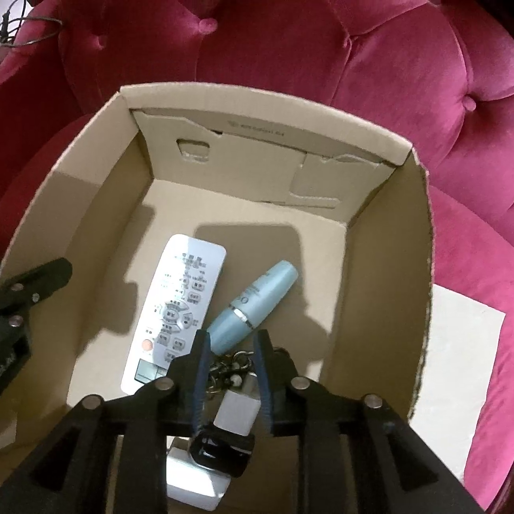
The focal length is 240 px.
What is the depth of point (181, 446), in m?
0.16
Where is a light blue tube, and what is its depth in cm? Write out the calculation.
Location: (251, 307)
Edges: (240, 294), (263, 320)
Size in pixels = sqrt((263 - 240)^2 + (320 - 294)^2) = 35 px
True size: about 2.5 cm
Distance = focal length * true size / size in pixels = 240 * 2.5 / 35 = 17.1 cm
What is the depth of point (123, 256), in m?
0.21
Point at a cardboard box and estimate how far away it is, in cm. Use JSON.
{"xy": [271, 177], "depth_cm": 18.9}
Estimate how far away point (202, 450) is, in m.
0.13
